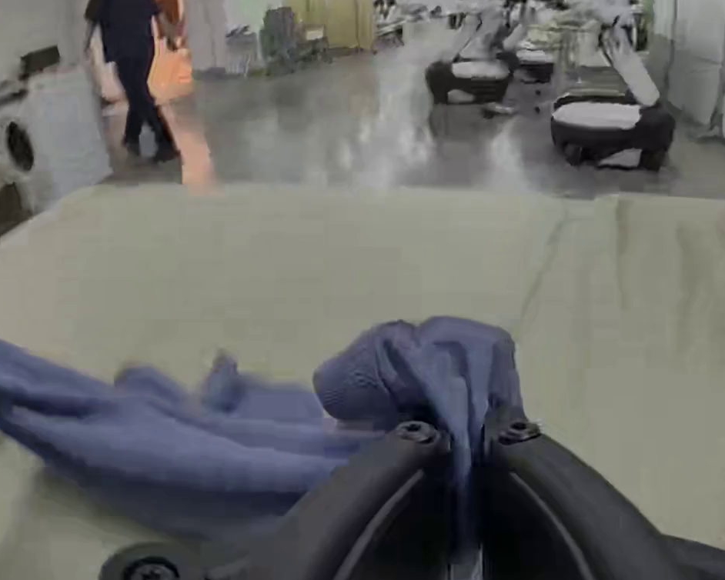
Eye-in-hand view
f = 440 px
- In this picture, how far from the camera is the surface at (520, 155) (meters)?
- 2.32 m
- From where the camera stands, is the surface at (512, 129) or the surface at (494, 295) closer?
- the surface at (494, 295)
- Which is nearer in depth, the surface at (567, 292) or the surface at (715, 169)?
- the surface at (567, 292)
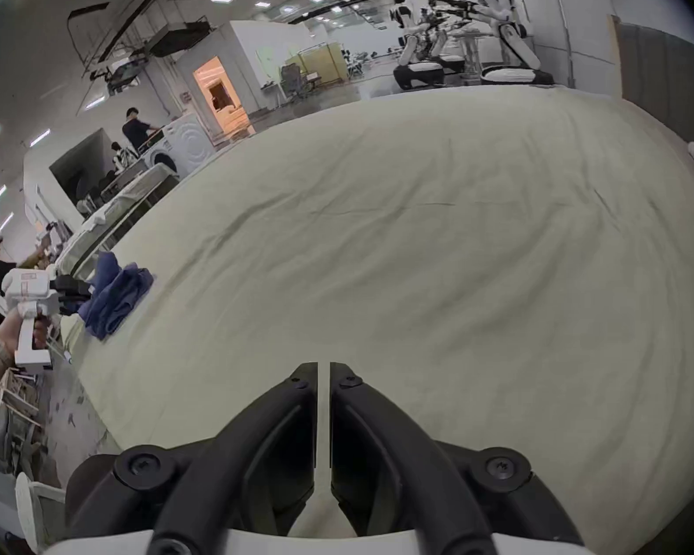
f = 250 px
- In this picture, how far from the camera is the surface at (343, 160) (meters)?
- 0.42 m
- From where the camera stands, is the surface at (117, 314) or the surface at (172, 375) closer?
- the surface at (172, 375)
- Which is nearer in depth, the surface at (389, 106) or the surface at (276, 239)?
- the surface at (276, 239)
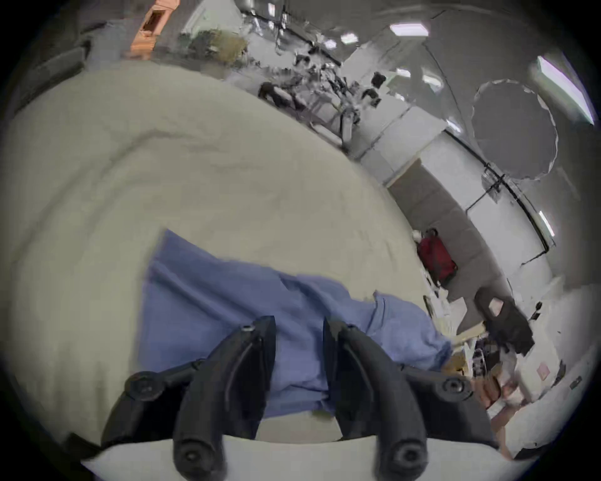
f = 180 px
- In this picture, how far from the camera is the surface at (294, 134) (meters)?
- 0.61 m
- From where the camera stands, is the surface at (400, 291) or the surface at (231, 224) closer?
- the surface at (231, 224)
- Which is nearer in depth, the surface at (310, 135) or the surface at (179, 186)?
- the surface at (179, 186)
